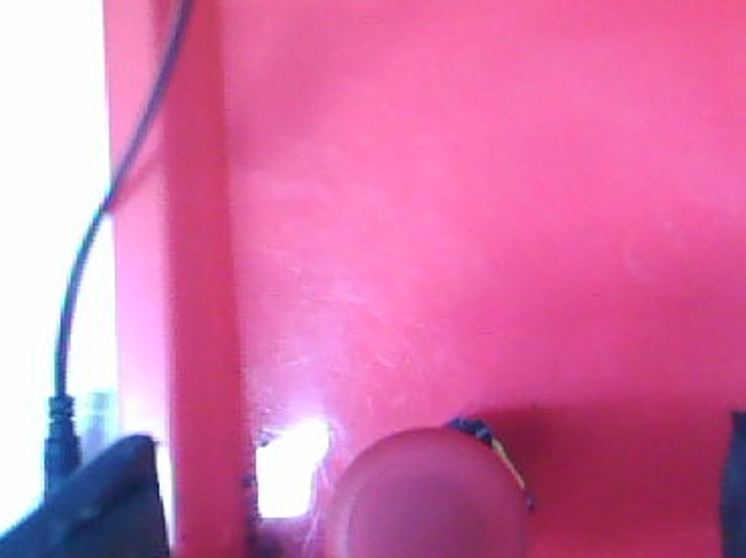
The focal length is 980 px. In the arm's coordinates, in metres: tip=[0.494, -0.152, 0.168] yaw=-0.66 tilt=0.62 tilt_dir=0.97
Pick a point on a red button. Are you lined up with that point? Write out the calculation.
Red button: pixel (428, 528)
Going straight down, the gripper lands at: (468, 499)
Gap right in the image ≈ -0.007 m
Gap up in the image ≈ -0.006 m
Image right, in the arm's axes = (cos(yaw), sin(yaw)) = (cos(-0.66), sin(-0.66)) = (0.790, -0.613)
Image up, in the arm's axes = (-sin(yaw), cos(yaw)) = (0.613, 0.790)
Move = gap right · image right + gap up · image up = -0.007 · (0.790, -0.613) + (-0.006) · (0.613, 0.790) = (-0.009, 0.000) m
New position = tip + move = (0.494, -0.152) + (-0.009, 0.000) = (0.485, -0.152) m
Length of the move = √((-0.009)² + 0.000²) = 0.009 m
Lined up (within 0.02 m)? 0.009 < 0.02, so yes
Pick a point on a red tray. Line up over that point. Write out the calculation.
Red tray: pixel (648, 172)
Going straight down, the gripper lands at: (468, 499)
Gap right in the image ≈ 0.051 m
Gap up in the image ≈ 0.085 m
Image right, in the arm's axes = (cos(yaw), sin(yaw)) = (cos(-0.66), sin(-0.66)) = (0.790, -0.613)
Image up, in the arm's axes = (-sin(yaw), cos(yaw)) = (0.613, 0.790)
Move = gap right · image right + gap up · image up = 0.051 · (0.790, -0.613) + 0.085 · (0.613, 0.790) = (0.092, 0.036) m
New position = tip + move = (0.494, -0.152) + (0.092, 0.036) = (0.586, -0.116) m
Length of the move = √(0.092² + 0.036²) = 0.099 m
Lined up before moving (within 0.02 m)? 0.099 ≥ 0.02, so no
